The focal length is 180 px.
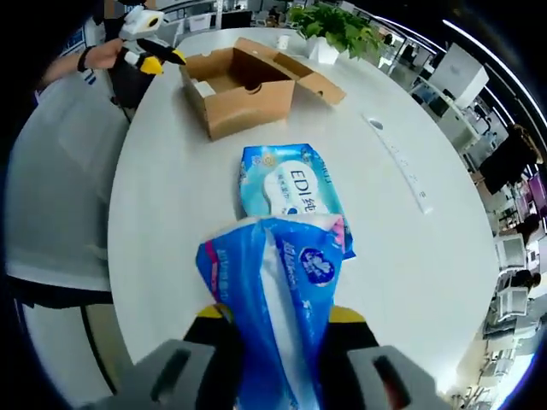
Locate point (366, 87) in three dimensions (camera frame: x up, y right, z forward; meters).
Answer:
(0.495, 0.315, 0.482)

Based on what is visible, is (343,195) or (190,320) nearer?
(190,320)

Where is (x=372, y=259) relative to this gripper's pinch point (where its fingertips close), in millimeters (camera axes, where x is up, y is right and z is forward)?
(-3, 122, 109)

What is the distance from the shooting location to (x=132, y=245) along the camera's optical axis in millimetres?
188

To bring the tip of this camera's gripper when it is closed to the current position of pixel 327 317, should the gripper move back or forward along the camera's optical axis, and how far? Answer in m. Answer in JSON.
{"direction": "back", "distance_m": 0.057}

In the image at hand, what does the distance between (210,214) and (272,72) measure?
29.0 centimetres

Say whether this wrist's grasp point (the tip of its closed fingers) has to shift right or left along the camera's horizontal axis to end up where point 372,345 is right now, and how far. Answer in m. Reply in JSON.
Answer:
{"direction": "right", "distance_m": 0.027}

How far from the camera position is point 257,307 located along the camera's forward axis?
0.226 feet

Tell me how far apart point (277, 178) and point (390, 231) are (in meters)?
0.203

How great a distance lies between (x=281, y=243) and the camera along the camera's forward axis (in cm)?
8.6

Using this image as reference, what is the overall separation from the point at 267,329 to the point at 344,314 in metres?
0.042

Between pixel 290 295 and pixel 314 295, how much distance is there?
11 mm

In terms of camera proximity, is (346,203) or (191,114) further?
(191,114)

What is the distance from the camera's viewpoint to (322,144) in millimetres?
304

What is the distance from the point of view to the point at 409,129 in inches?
16.58

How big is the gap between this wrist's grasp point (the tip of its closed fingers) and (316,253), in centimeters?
5.8

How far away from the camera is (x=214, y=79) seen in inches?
13.99

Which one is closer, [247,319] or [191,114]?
[247,319]

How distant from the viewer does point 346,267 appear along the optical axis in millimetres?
226

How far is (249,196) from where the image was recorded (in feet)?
0.662

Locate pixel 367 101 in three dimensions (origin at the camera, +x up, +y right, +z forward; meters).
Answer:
(0.371, 0.266, 0.426)

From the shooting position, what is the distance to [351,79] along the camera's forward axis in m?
0.491

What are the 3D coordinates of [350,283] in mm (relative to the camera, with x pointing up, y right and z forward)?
(-85, 93, 219)

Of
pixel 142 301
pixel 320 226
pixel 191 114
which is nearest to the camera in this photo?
pixel 320 226

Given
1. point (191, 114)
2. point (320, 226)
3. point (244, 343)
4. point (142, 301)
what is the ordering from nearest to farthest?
point (244, 343), point (320, 226), point (142, 301), point (191, 114)

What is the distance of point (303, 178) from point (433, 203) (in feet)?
1.123

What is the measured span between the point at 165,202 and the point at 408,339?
0.440 metres
